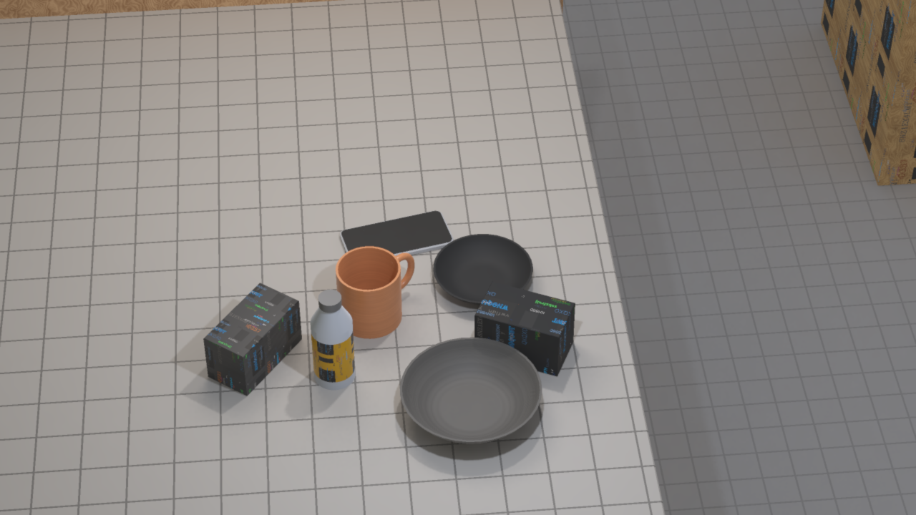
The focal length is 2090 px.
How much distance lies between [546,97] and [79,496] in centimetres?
100.2

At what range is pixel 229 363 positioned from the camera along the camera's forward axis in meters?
2.740

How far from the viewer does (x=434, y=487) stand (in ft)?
8.699

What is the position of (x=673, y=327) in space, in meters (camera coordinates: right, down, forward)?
(0.408, 0.133, 3.950)

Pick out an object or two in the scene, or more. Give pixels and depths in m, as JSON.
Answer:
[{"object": "phone", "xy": [401, 234], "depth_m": 2.980}]

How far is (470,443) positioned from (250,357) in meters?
0.309

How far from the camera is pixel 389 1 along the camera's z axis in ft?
11.131

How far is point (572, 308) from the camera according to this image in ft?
9.108

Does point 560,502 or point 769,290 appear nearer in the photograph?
point 560,502

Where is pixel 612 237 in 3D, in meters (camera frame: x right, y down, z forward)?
(0.306, -0.039, 4.131)

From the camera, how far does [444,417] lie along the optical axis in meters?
2.732

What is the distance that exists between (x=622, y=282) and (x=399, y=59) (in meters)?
0.933

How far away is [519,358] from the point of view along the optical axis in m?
2.764

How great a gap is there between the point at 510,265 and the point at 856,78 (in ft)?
5.400

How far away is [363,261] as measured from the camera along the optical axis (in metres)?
2.856

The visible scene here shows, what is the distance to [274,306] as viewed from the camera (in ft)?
9.123

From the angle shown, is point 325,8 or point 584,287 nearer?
point 584,287

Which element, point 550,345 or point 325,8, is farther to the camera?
point 325,8
